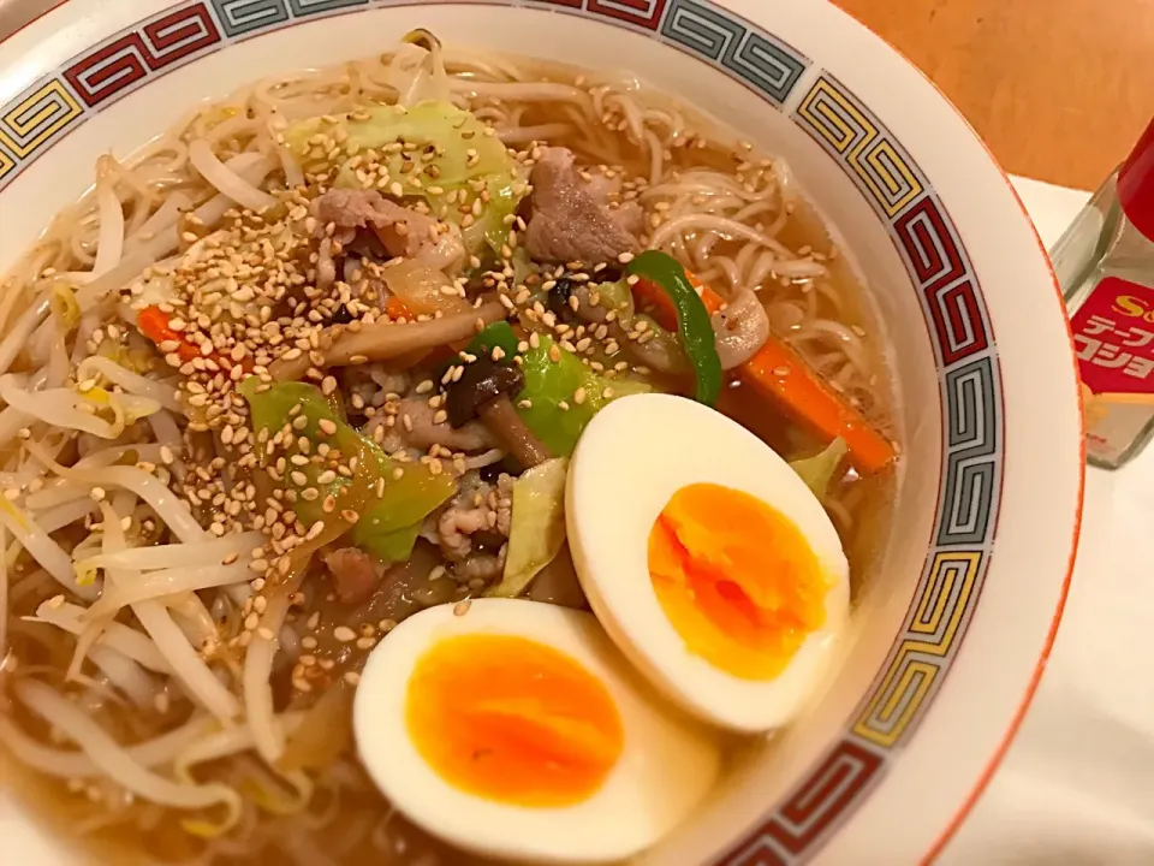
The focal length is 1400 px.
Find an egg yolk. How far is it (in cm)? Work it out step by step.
Position in the image: (512, 721)
Edge pixels: (409, 682), (618, 757)
Size in the image = √((618 - 409)² + (757 - 682)²) = 222 px
Real size ≈ 3.1 cm
Depth = focal length × real size / size in the image = 1400 × 3.1 / 222 = 19.5 cm
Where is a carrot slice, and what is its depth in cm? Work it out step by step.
Position in the image: (786, 384)
Edge pixels: (640, 280), (892, 458)
Size in the image = √((892 - 640)² + (458 - 280)²) = 309 px
Real size ≈ 5.2 cm
Depth = focal length × real size / size in the image = 1400 × 5.2 / 309 = 23.6 cm
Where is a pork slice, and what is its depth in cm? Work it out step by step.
Position in the image: (378, 218)
Edge pixels: (313, 200), (436, 239)
Size in the image = √((436 - 313)² + (239 - 200)²) = 129 px
Real size ≈ 2.2 cm
Depth = focal length × real size / size in the image = 1400 × 2.2 / 129 = 23.9 cm
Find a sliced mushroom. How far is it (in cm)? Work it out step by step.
Position in the image: (386, 339)
Edge pixels: (268, 371), (504, 313)
Size in the image = √((504 - 268)² + (371 - 313)²) = 243 px
Real size ≈ 3.9 cm
Depth = focal length × real size / size in the image = 1400 × 3.9 / 243 = 22.5 cm
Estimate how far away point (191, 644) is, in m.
0.219
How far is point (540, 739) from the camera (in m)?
0.196
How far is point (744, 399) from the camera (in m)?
0.241
